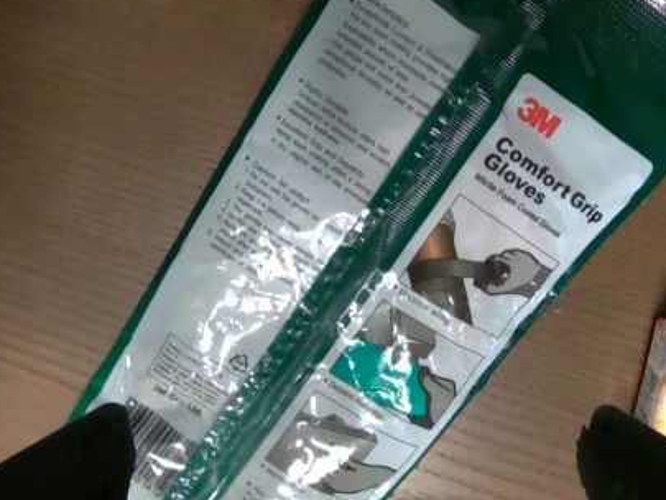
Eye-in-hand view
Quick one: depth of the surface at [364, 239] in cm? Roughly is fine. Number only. 19
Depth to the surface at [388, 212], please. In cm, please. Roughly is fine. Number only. 19
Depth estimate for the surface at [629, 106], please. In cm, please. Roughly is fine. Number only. 18
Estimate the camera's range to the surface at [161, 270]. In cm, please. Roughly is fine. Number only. 22
